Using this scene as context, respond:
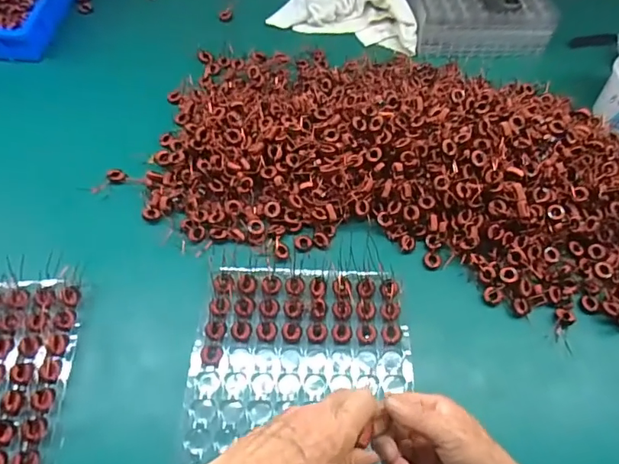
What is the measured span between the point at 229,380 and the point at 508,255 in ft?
1.415

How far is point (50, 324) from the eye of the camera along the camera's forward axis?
25.91 inches

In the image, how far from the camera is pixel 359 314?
0.662 metres

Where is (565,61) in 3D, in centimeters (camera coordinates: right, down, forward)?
(56.4, -37.5, 98.4)

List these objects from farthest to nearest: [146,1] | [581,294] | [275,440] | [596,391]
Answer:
[146,1] → [581,294] → [596,391] → [275,440]

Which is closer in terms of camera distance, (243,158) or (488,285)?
(488,285)

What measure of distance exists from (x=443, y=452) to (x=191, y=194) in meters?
0.536

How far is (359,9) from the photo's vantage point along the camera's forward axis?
3.275 feet

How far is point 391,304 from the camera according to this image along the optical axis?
665mm

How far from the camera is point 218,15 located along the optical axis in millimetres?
1023

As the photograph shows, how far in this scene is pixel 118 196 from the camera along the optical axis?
78.7 cm

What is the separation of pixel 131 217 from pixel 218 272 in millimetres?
187

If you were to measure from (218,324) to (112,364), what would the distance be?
0.452 ft

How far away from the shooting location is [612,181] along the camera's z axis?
27.49 inches

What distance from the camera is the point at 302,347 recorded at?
64.3 cm

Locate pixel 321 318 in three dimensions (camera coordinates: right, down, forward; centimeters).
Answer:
(1.8, 11.9, 65.9)

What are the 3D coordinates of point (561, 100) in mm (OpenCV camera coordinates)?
(476, -249, 849)

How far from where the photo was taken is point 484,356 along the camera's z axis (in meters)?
0.652

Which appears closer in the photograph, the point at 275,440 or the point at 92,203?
the point at 275,440

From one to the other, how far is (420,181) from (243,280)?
305 mm

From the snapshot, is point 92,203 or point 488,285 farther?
point 92,203

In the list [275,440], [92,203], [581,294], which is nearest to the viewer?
[275,440]

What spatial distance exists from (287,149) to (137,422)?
1.393 feet
